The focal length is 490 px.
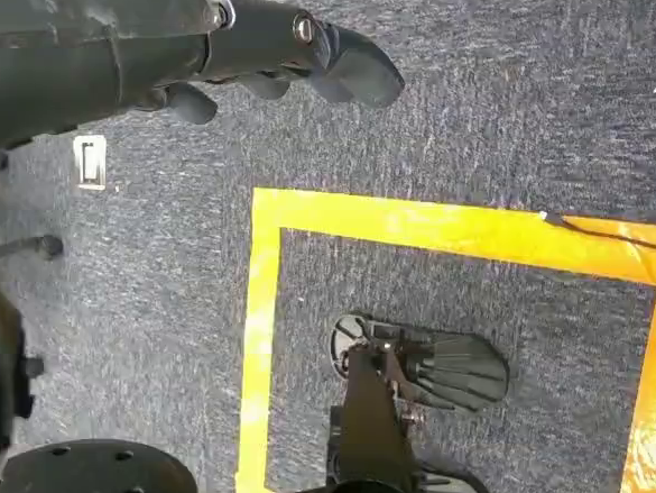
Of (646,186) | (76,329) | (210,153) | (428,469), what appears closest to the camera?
(646,186)

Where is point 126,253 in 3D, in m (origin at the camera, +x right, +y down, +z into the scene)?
(-0.430, 0.014, 0.998)

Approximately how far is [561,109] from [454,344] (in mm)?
292

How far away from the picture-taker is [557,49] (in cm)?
54.6

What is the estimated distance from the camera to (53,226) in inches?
45.40

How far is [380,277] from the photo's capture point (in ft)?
2.244

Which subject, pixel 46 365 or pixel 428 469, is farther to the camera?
pixel 46 365

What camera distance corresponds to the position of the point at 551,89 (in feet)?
1.817

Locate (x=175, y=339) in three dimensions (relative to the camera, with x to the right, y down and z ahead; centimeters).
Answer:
(-30.2, 18.4, 93.6)

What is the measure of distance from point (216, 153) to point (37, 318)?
2.644 feet

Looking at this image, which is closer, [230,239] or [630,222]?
[630,222]

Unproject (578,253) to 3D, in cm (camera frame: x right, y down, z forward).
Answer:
(26.6, 0.7, 55.3)

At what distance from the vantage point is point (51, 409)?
1241mm

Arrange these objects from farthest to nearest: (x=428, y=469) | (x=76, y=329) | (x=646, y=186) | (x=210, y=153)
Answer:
(x=76, y=329), (x=210, y=153), (x=428, y=469), (x=646, y=186)

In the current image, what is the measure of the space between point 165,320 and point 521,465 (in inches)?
26.00

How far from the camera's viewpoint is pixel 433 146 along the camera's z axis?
629 mm

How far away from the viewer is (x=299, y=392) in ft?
2.553

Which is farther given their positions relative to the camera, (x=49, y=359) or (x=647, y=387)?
(x=49, y=359)

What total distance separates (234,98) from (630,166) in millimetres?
564

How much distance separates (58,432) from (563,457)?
120.9cm

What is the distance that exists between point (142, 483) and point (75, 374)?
3.674 feet

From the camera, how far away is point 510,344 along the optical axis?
1.965 ft

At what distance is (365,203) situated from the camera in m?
0.689
